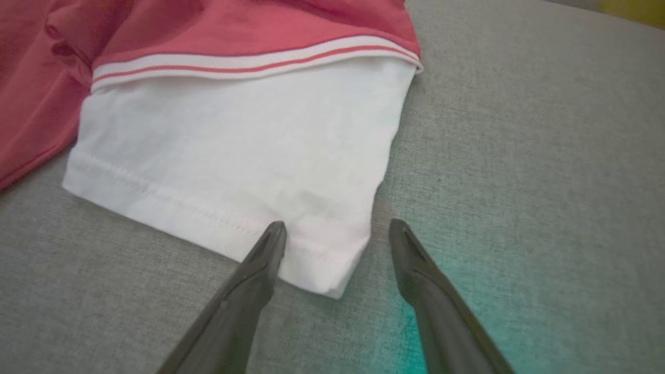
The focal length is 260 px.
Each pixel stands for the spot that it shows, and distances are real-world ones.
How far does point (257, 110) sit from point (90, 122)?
0.233 ft

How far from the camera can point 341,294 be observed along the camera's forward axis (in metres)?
0.091

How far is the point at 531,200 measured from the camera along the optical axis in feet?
0.370

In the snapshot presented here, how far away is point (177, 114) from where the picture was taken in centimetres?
11.9

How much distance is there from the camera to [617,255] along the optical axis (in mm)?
103

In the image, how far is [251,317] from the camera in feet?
0.243

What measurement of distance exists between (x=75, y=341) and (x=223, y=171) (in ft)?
0.275

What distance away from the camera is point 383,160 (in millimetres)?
113

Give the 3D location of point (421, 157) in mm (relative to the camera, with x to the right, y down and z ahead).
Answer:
(41, -24, 120)

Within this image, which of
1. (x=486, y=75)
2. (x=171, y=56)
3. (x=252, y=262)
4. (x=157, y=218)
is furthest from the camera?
(x=486, y=75)

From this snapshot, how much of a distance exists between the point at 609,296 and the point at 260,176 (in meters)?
0.150

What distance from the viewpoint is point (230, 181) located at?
0.109m

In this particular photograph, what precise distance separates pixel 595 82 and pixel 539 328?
6.41 inches

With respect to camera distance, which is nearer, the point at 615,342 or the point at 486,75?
the point at 615,342

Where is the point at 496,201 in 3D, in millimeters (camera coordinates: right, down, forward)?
(72, -3, 112)

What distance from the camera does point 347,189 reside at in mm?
106

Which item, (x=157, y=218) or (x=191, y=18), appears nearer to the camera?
(x=157, y=218)

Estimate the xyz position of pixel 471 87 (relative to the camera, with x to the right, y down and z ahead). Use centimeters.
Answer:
(7.8, -6.8, 14.2)

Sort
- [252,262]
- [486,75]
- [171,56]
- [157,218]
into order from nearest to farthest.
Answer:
[252,262]
[157,218]
[171,56]
[486,75]

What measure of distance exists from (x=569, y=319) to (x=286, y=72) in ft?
0.550

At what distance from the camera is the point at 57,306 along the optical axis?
0.308 feet

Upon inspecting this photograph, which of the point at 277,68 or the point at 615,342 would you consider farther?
the point at 277,68

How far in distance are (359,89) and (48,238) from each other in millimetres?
156
